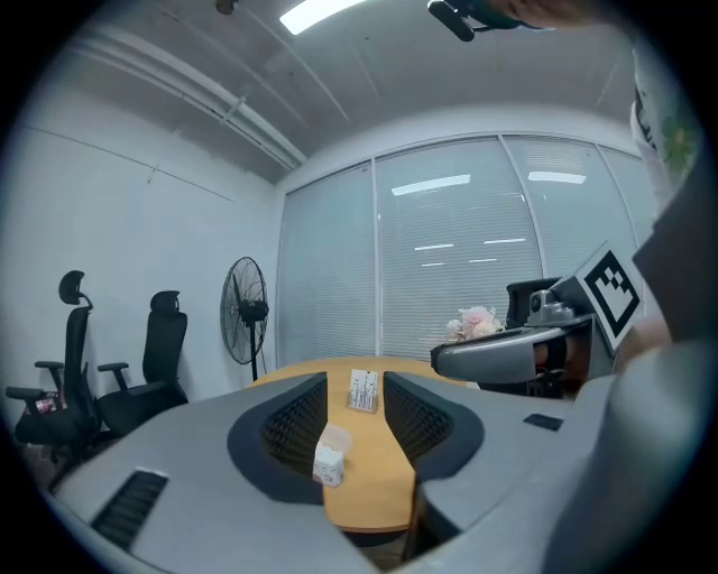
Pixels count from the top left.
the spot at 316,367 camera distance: 0.9 meters
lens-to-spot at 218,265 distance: 1.4 meters
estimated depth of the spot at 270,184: 1.9 meters
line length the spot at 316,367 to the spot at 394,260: 0.9 meters
